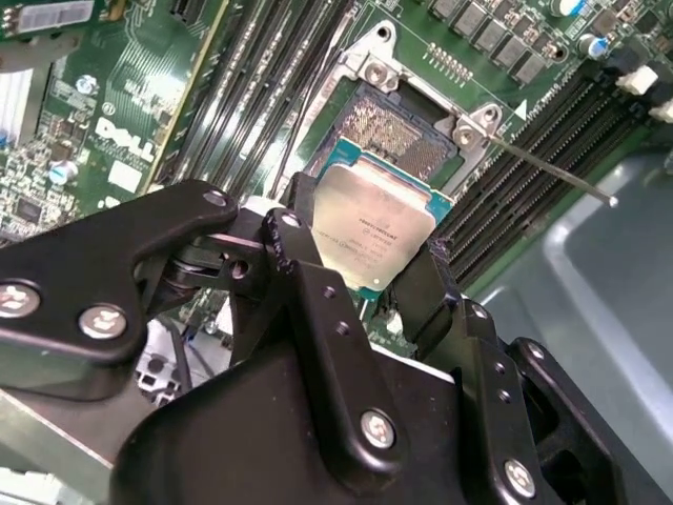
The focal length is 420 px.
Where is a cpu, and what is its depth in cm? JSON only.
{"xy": [367, 222], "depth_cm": 14.4}
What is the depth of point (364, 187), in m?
0.137
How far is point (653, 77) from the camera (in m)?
0.148
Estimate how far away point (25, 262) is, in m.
0.062
